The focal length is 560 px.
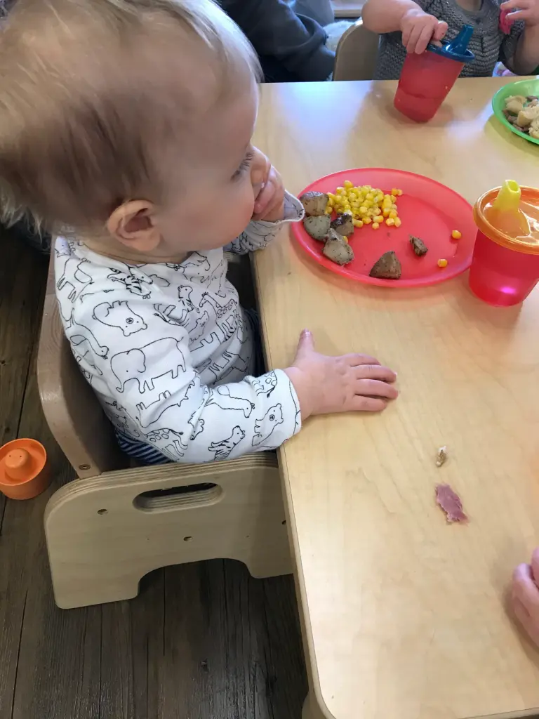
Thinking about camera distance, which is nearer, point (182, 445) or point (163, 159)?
point (163, 159)

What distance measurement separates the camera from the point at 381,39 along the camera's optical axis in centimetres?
120

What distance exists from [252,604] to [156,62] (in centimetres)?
96

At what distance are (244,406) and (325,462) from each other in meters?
0.11

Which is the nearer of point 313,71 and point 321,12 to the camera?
point 313,71

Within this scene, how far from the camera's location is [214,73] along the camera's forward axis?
18.4 inches

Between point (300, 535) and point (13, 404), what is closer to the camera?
point (300, 535)

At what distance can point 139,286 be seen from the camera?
58 centimetres

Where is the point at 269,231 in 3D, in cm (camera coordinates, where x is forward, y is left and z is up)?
(73, 0, 17)

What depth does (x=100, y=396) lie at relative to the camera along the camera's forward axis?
67 centimetres

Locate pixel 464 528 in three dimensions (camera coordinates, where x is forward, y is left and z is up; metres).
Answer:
(0.48, -0.17, -0.15)

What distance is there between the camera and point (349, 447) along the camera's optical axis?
1.75ft

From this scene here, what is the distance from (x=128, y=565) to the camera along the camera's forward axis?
0.92 metres

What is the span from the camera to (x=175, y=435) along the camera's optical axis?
566 millimetres

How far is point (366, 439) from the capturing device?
1.78ft

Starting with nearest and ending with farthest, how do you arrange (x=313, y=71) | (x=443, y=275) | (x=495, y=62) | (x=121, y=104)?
1. (x=121, y=104)
2. (x=443, y=275)
3. (x=495, y=62)
4. (x=313, y=71)

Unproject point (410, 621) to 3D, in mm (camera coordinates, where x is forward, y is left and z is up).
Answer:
(432, -109, -202)

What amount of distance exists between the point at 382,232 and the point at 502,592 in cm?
48

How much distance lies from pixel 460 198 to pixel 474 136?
0.69 ft

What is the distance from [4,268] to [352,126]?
1151 mm

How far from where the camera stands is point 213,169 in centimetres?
52

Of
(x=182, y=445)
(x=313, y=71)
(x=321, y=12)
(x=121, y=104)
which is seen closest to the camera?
(x=121, y=104)

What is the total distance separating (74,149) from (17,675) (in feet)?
3.16
